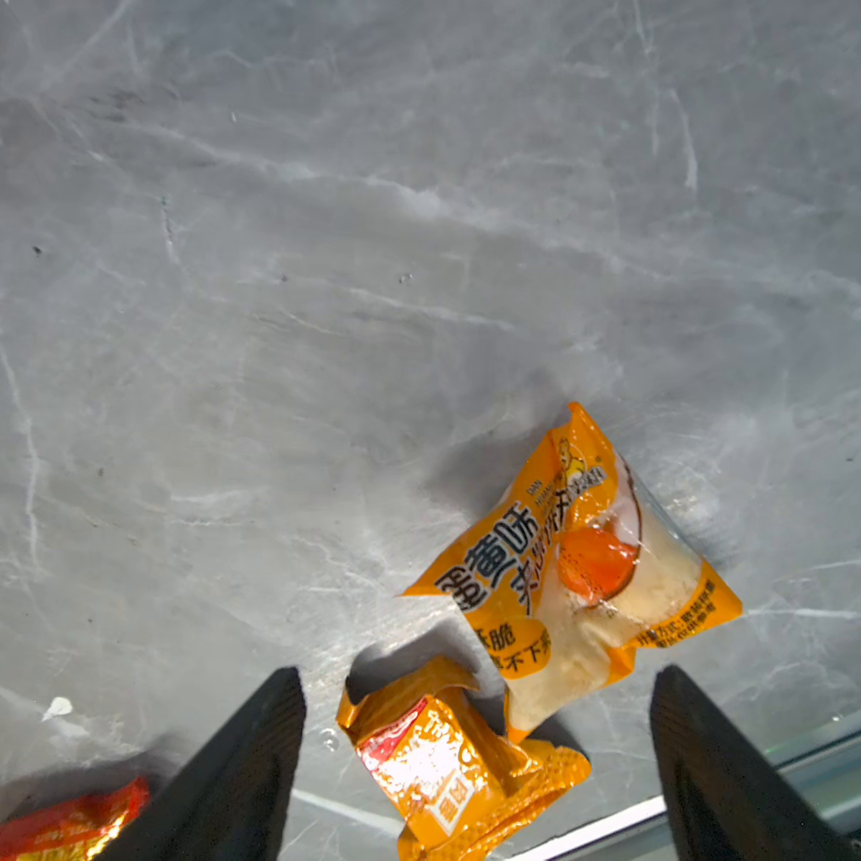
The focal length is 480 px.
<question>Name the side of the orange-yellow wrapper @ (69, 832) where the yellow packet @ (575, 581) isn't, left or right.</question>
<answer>left</answer>
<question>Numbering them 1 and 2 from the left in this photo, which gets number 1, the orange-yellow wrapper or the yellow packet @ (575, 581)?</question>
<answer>the orange-yellow wrapper</answer>
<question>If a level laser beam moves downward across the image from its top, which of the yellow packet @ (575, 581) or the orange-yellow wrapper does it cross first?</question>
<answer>the yellow packet</answer>
